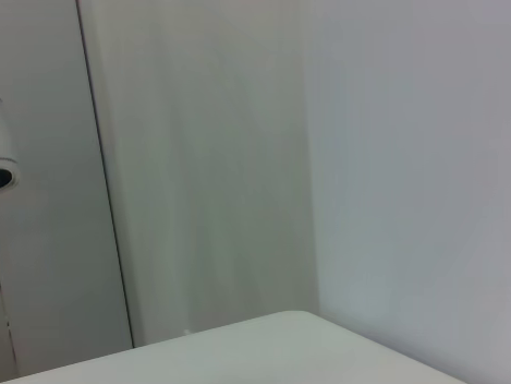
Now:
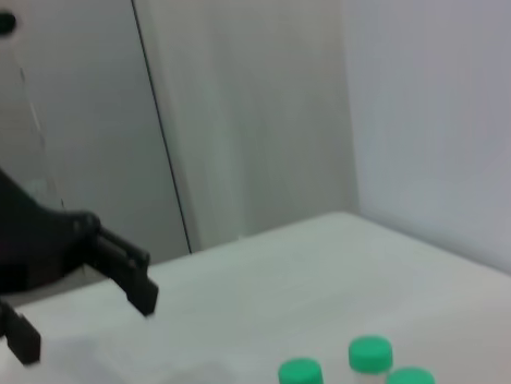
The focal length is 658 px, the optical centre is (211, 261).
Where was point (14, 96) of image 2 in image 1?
out of view
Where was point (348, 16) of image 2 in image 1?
[313, 103]
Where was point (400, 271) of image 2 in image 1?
[368, 380]
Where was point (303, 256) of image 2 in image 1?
[259, 357]
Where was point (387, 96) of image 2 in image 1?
[354, 187]
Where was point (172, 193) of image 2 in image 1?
[118, 281]
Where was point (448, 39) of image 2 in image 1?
[424, 129]
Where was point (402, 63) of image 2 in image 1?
[372, 153]
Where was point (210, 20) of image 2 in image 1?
[167, 107]
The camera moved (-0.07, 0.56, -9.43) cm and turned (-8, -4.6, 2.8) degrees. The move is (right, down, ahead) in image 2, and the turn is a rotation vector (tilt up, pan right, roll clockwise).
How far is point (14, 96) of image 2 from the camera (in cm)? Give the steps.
Match in image 1: out of view, so can't triangulate
Estimated depth ≈ 200.3 cm
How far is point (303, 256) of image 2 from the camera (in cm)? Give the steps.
Match in image 1: (259, 357)
Lens distortion: small
Without the rotation = (259, 357) rotated by (8, 4.6, -2.8) degrees = (314, 261)
Disparity in x = 314 - 303 = 11 px
Pixels from centre = 314 - 211 = 103 px
Depth = (focal length * move right - pixels from centre * move ahead) / disparity = (658 * (-0.07) - 103 * (-9.43)) / 11 = (-46.06 - (-971.29)) / 11 = 925.23 / 11 = 84.1 cm
